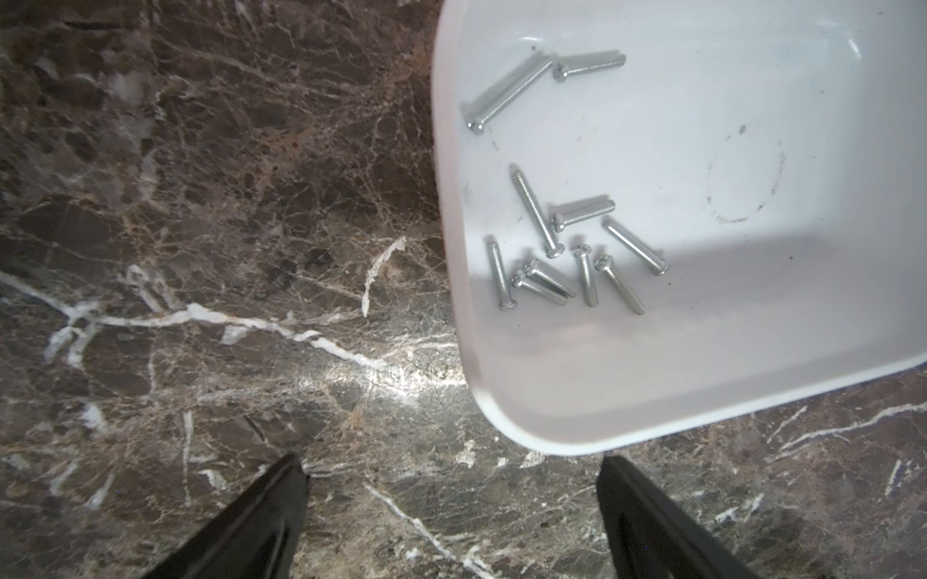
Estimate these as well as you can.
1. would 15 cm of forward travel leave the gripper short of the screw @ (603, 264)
no
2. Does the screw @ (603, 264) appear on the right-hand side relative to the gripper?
yes
